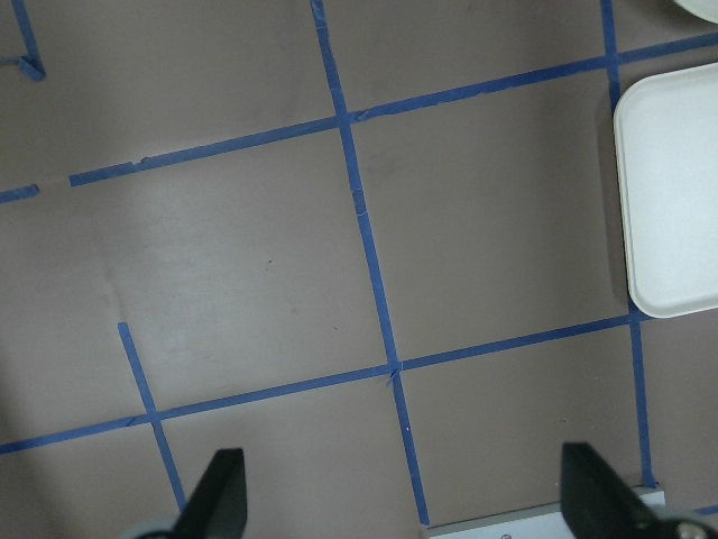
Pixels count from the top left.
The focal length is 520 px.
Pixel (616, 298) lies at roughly 0.50 m from the camera.
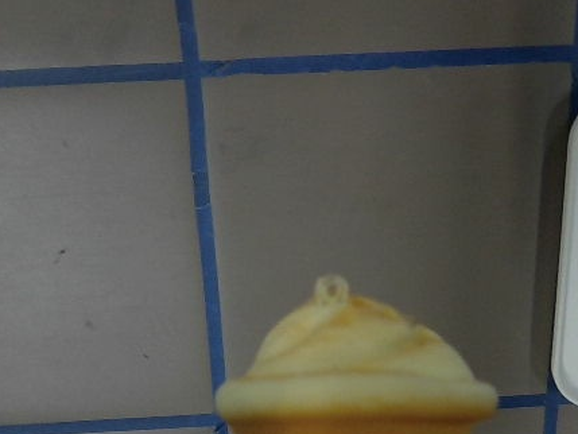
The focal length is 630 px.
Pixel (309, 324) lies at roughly 0.12 m from the camera.
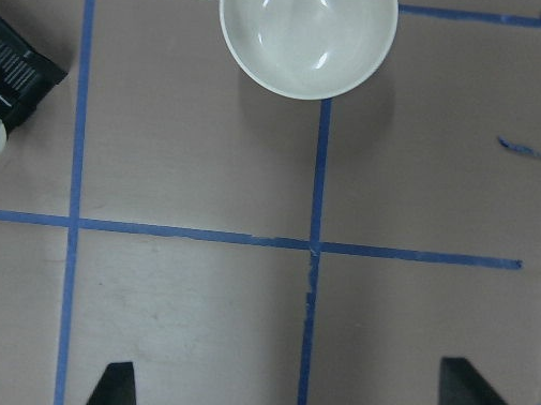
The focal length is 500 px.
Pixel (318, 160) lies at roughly 0.50 m from the camera.
